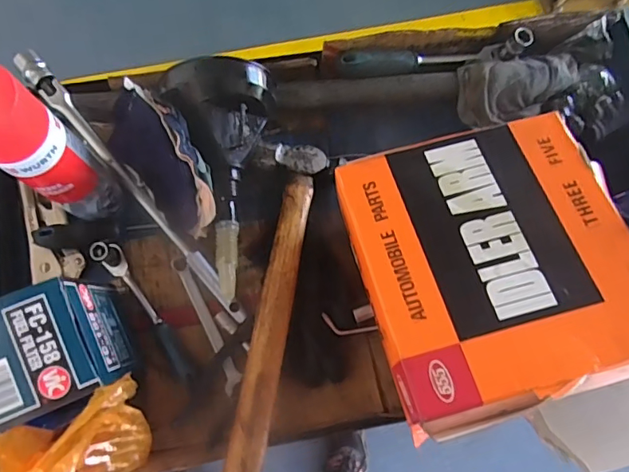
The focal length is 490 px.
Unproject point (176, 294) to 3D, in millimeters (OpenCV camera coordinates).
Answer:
(-160, 68, 560)

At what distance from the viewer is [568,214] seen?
1.401ft

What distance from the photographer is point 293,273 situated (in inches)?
21.29

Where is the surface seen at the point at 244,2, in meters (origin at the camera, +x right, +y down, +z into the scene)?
(-0.240, -0.790, 1.693)

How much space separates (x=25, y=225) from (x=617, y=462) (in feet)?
2.09

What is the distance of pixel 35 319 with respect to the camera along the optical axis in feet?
1.28

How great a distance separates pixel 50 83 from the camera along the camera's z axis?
568 millimetres

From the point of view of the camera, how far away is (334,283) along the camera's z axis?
1.844ft

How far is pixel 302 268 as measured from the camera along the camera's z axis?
55.9 cm

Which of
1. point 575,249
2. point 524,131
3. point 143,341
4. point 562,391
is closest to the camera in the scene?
point 562,391

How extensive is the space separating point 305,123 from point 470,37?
0.24 metres

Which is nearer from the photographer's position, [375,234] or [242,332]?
[375,234]

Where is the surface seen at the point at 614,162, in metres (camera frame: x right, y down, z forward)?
(0.370, -0.090, 0.624)

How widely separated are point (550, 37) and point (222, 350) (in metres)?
0.58

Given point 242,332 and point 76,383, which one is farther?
point 242,332

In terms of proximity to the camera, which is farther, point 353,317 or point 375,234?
point 353,317

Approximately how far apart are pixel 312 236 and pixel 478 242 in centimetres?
21.4

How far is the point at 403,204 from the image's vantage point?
43.5cm

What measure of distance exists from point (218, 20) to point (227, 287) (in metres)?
1.51

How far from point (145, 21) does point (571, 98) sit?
1.57m

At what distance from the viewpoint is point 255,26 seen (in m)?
1.72

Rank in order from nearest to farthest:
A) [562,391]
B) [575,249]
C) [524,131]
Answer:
[562,391] → [575,249] → [524,131]

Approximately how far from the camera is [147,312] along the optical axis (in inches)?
21.33
